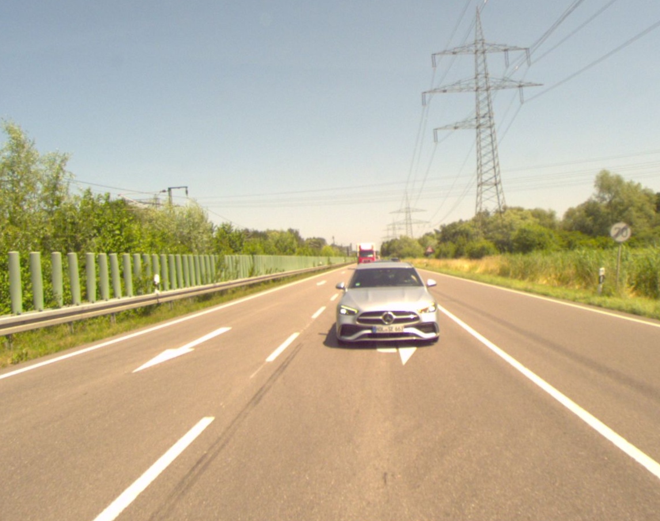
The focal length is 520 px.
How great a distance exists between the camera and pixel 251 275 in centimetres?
2926

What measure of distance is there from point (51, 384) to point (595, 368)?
7.93m

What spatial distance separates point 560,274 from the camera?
22.7 meters

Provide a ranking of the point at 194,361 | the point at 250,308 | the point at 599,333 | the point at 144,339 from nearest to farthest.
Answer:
the point at 194,361 → the point at 599,333 → the point at 144,339 → the point at 250,308

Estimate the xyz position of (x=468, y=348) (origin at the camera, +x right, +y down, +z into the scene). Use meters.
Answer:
(2.49, 1.56, 9.13)

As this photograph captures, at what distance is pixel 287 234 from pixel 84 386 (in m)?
55.5

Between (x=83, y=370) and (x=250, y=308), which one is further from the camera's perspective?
(x=250, y=308)

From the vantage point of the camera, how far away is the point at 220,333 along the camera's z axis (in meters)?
12.8

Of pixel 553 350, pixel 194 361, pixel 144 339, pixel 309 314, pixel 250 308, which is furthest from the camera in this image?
pixel 250 308

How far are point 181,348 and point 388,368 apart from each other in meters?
4.78

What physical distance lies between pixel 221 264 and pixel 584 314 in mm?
15581

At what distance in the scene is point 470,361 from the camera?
8039 mm

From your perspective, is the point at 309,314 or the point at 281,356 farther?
the point at 309,314

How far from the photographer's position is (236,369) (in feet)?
27.2

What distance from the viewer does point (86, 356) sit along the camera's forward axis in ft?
33.7

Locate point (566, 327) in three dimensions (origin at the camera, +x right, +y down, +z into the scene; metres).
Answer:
(5.19, 1.46, 11.05)

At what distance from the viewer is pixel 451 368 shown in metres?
7.68

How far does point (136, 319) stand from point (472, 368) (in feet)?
37.0

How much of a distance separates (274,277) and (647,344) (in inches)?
1057

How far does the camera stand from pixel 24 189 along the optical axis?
16.9 m

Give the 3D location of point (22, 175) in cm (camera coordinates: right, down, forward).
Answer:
(-932, -260, 1687)

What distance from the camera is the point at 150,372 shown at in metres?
8.48

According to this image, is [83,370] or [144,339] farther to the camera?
[144,339]
